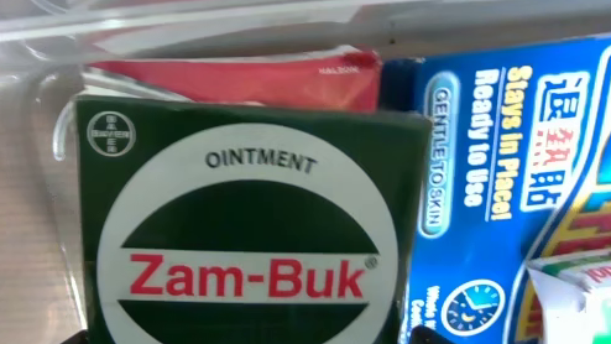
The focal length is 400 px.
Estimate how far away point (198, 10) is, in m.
0.124
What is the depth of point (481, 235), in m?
0.116
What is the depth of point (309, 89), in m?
0.099
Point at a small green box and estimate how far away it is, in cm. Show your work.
Position in the image: (250, 201)
Edges: (84, 257), (406, 257)
Size in the image = 406 − 84 = 322 px
True size ≈ 6.0 cm
Depth = focal length × true size ÷ size in the image = 400 × 6.0 ÷ 322 = 7.5 cm
